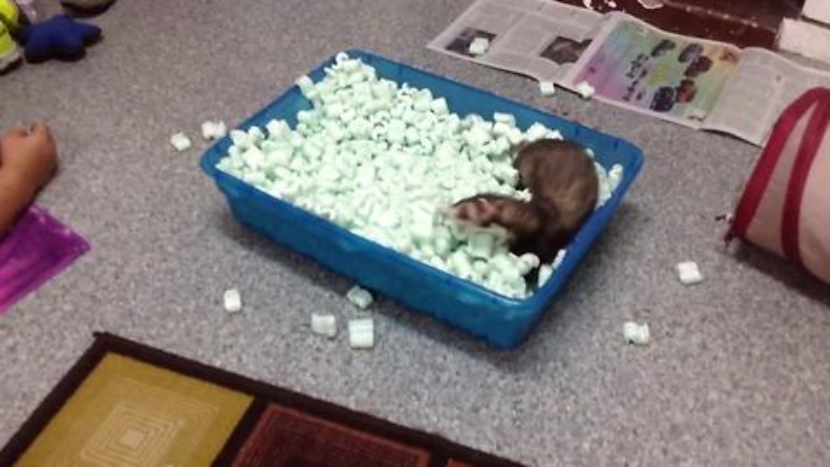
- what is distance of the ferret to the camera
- Roughly 1.84 m.
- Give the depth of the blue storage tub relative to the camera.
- Roughly 1.78 m.
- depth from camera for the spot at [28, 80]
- Roughly 2.27 m.
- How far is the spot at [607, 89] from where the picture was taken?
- Roughly 2.27 m.
